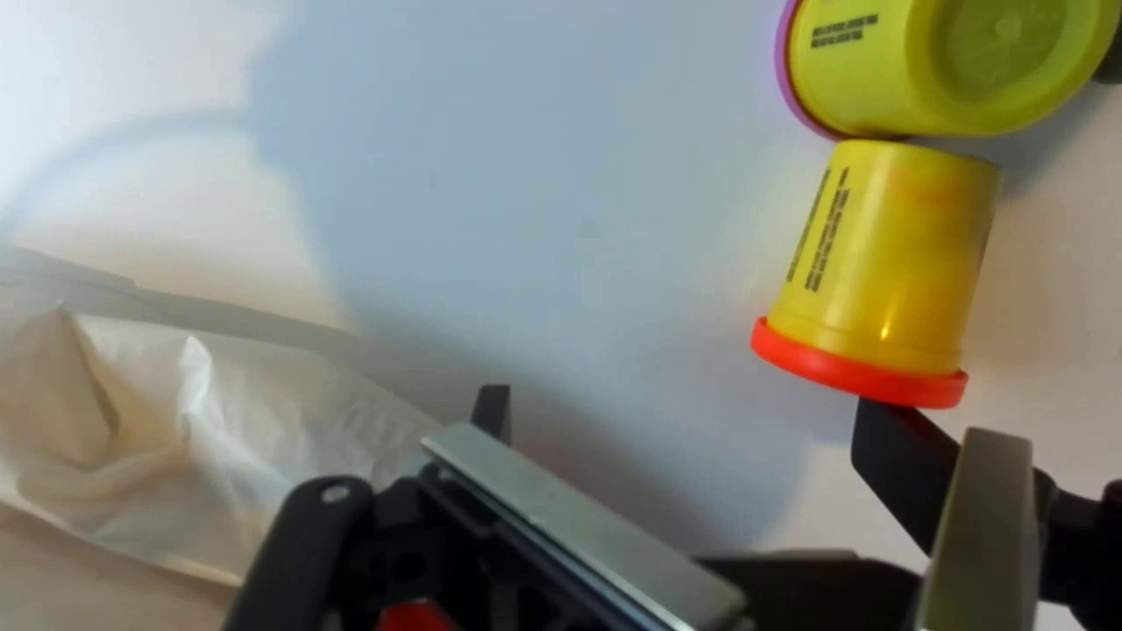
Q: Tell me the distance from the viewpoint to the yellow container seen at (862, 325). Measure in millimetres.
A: ~147 millimetres
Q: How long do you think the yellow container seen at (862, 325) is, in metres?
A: ~0.056 metres
